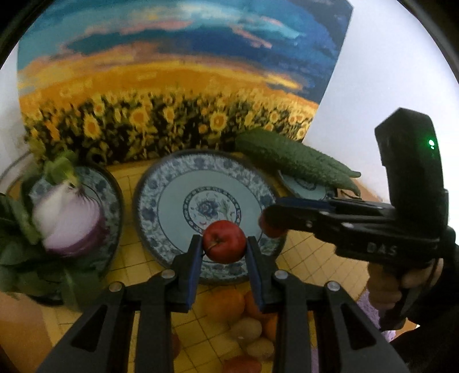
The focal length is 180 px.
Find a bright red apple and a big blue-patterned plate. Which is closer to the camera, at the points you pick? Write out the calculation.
Bright red apple: at (224, 242), depth ~ 10.8 cm
Big blue-patterned plate: at (171, 207), depth ~ 18.8 cm
Comparison: 10.8 < 18.8
Closer to the camera: bright red apple
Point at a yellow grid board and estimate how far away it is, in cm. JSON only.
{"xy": [310, 275], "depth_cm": 18.2}
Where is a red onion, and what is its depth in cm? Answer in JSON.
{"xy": [71, 221], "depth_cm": 9.8}
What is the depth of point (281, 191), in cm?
26.0
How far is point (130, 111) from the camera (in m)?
0.171
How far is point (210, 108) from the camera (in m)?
0.217
